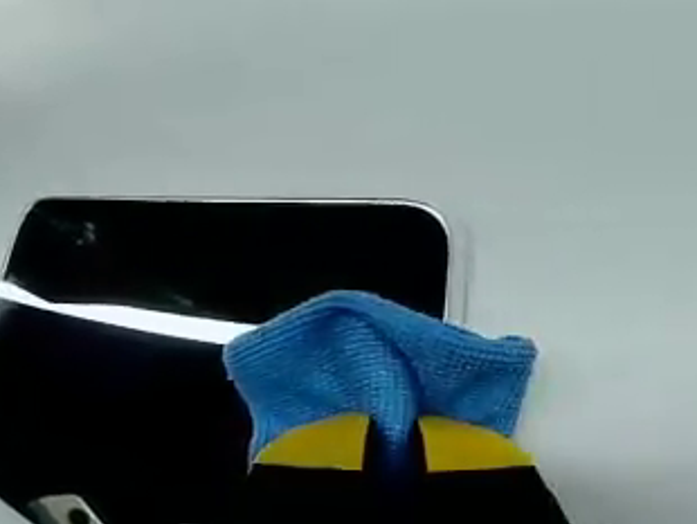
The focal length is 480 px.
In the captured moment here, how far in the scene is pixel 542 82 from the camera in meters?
0.166

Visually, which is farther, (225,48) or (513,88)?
(225,48)

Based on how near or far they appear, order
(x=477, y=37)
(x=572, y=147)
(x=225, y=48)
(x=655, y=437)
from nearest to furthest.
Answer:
(x=655, y=437) → (x=572, y=147) → (x=477, y=37) → (x=225, y=48)

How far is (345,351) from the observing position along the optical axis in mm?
114

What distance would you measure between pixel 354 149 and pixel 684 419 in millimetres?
152

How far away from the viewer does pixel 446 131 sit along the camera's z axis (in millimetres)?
169

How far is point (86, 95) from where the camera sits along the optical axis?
0.243 meters

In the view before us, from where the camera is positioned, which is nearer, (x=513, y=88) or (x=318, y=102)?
(x=513, y=88)

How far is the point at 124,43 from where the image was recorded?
0.828 feet

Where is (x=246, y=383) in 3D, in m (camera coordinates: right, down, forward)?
(-0.029, 0.034, 0.128)

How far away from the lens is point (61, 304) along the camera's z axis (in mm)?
184

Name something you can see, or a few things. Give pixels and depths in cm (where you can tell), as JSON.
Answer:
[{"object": "blue cleaning cloth", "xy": [376, 365], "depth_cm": 10.8}, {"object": "mirror", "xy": [185, 313]}]

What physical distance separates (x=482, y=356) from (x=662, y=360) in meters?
0.069

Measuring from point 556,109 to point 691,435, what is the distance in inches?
5.00

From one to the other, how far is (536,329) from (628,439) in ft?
0.154

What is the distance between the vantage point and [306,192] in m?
0.174

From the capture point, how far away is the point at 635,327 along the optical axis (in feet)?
0.420

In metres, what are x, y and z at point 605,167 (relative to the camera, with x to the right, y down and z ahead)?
(0.091, -0.032, 0.147)
